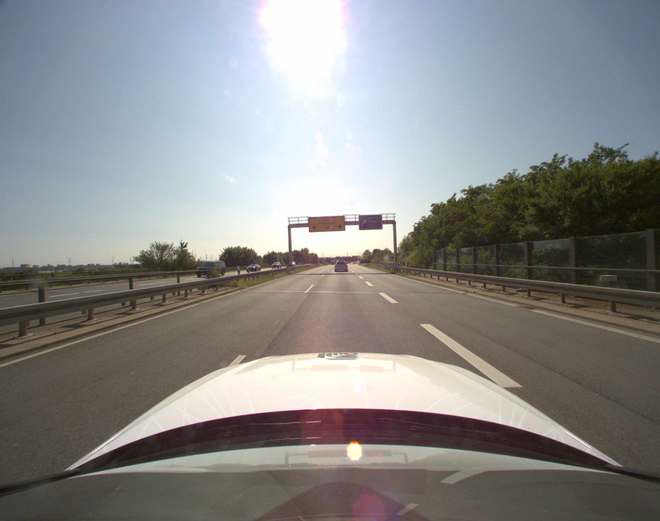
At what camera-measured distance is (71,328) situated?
18.2 feet

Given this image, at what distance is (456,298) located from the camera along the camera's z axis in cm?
951

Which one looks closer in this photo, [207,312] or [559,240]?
[207,312]

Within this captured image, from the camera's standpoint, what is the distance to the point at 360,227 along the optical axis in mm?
35413

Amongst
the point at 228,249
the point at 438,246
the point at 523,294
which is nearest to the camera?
the point at 523,294

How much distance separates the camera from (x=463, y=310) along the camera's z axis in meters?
7.28

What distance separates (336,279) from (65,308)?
15439 millimetres

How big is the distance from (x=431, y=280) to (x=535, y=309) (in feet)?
30.5

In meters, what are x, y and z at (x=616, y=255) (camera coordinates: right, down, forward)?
(16.57, -0.23, 14.51)

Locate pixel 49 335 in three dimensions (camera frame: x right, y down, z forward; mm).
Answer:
(-5843, 1543, 5050)

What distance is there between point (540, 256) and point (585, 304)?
1375 cm

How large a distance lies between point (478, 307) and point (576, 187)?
1848 centimetres

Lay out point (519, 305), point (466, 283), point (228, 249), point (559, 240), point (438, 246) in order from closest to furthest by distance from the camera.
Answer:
1. point (519, 305)
2. point (466, 283)
3. point (559, 240)
4. point (438, 246)
5. point (228, 249)

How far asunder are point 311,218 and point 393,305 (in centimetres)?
2883

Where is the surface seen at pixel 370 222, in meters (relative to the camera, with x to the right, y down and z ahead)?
(5.06, -5.12, 35.38)

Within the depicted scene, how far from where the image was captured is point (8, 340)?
4721 mm

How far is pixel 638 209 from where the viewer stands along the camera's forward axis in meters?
15.1

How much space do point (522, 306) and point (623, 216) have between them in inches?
602

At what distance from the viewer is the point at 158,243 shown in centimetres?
3618

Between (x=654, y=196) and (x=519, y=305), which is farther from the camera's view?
(x=654, y=196)

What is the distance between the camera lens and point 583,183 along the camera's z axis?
1774cm

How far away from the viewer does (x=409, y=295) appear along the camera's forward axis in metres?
10.4

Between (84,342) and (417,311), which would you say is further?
(417,311)
